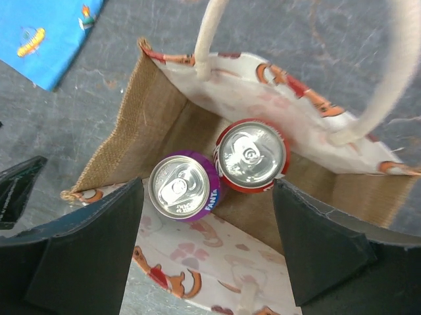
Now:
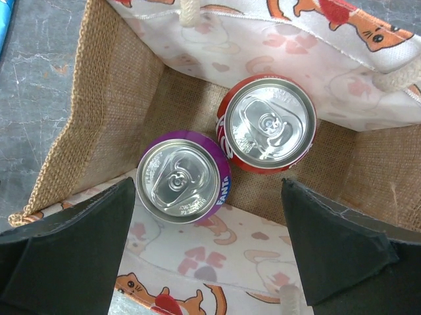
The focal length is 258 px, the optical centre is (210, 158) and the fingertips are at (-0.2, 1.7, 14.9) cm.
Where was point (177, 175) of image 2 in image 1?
[179, 183]
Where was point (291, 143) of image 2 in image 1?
[265, 171]
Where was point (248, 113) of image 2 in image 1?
[237, 145]
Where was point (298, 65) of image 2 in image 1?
[283, 116]
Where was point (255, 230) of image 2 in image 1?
[240, 242]
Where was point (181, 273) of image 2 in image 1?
[172, 258]
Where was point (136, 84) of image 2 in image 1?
[161, 112]
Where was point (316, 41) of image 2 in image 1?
[290, 102]
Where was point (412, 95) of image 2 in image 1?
[351, 150]
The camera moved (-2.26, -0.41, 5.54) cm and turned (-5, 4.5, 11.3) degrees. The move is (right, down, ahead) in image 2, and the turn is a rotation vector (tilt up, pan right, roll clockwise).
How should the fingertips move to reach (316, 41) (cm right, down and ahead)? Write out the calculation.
Same point in image 1: (290, 102)
Lens distortion: small
Without the rotation = (290, 102) rotated by (5, -4.5, -11.3) degrees = (255, 67)
Disparity in x = 255 − 316 = -61 px
Pixels from centre = 255 − 210 = 45 px
Depth = (focal length × move right − pixels from centre × move ahead) ÷ disparity = (258 × (-2.26) − 45 × 5.54) ÷ (-61) = (-583.08 − 249.3) ÷ (-61) = -832.38 ÷ (-61) = 13.6 cm
Right of the camera ≈ 5.7 cm
Down from the camera ≈ -6.3 cm
Offset = (right, down, depth) − fingertips = (5.7, -6.3, 13.6) − (-0.2, 1.7, 14.9) = (5.9, -8.0, -1.3) cm
Between the fingers? no
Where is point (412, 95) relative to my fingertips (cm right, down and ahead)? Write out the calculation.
Same point in image 1: (351, 150)
Lens distortion: small
Without the rotation = (351, 150) rotated by (5, -4.5, -11.3) degrees = (321, 103)
Disparity in x = 321 − 412 = -91 px
Pixels from centre = 321 − 210 = 111 px
Depth = (focal length × move right − pixels from centre × move ahead) ÷ disparity = (258 × (-2.26) − 111 × 5.54) ÷ (-91) = (-583.08 − 614.94) ÷ (-91) = -1198.02 ÷ (-91) = 13.2 cm
Right of the camera ≈ 10.5 cm
Down from the camera ≈ -3.3 cm
Offset = (right, down, depth) − fingertips = (10.5, -3.3, 13.2) − (-0.2, 1.7, 14.9) = (10.7, -5.0, -1.7) cm
Between the fingers? no
